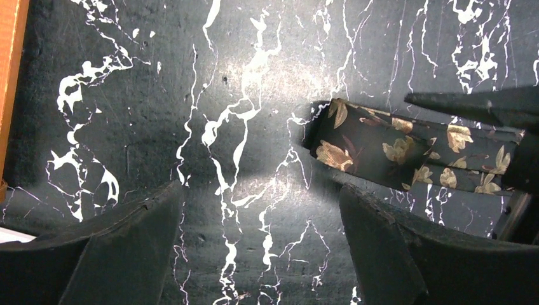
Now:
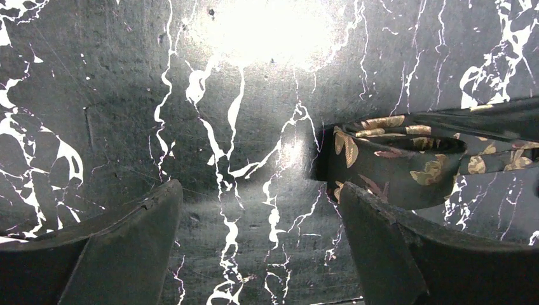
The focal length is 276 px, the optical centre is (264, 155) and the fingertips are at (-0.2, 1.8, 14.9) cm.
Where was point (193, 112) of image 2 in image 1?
[206, 153]
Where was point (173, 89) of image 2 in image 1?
[192, 134]
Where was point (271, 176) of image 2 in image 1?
[266, 207]
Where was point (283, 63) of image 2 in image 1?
[278, 118]
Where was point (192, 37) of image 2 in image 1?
[209, 97]
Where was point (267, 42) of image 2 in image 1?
[266, 102]
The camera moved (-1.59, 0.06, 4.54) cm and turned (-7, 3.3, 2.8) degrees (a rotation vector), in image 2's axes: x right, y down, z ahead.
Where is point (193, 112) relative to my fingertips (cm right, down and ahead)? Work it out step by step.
Match in image 1: (206, 153)
Lens distortion: small
Without the rotation = (206, 153) rotated by (7, -3.3, -2.8) degrees = (188, 122)
Parallax in y = 122 - 112 = 10 px
Pixels from centre = 122 - 155 = -33 px
Depth = (focal length * move down - pixels from centre * move ahead) / parallax = (276 * 0.06 - (-33) * 4.54) / 10 = (16.56 - (-149.82)) / 10 = 166.38 / 10 = 16.6 cm
Right of the camera = (x - centre x) * depth / focal length = (193 - 264) * 16.6 / 276 = -4.3 cm
Down from the camera = (y - centre y) * depth / focal length = (112 - 155) * 16.6 / 276 = -2.6 cm
From the fingertips = (right, down, depth) - fingertips = (-4.3, -2.6, 16.6) - (-0.2, 1.8, 14.9) = (-4.1, -4.4, 1.7) cm
Between the fingers? no
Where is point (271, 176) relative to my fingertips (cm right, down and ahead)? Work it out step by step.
Match in image 1: (266, 207)
Lens distortion: small
Without the rotation = (266, 207) rotated by (7, -3.3, -2.8) degrees = (252, 173)
Parallax in x = 252 - 271 = -19 px
Pixels from centre = 252 - 264 = -12 px
Depth = (focal length * move right - pixels from centre * move ahead) / parallax = (276 * (-1.59) - (-12) * 4.54) / (-19) = (-438.84 - (-54.48)) / (-19) = -384.36 / (-19) = 20.2 cm
Right of the camera = (x - centre x) * depth / focal length = (271 - 264) * 20.2 / 276 = 0.5 cm
Down from the camera = (y - centre y) * depth / focal length = (176 - 155) * 20.2 / 276 = 1.5 cm
From the fingertips = (right, down, depth) - fingertips = (0.5, 1.5, 20.2) - (-0.2, 1.8, 14.9) = (0.7, -0.3, 5.3) cm
Between the fingers? no
